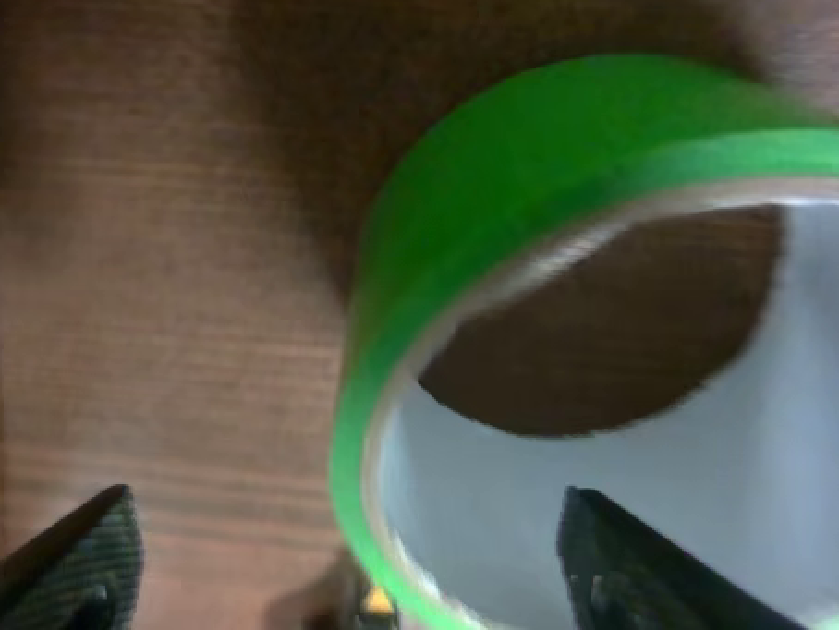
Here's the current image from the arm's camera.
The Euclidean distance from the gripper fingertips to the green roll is 7 centimetres.
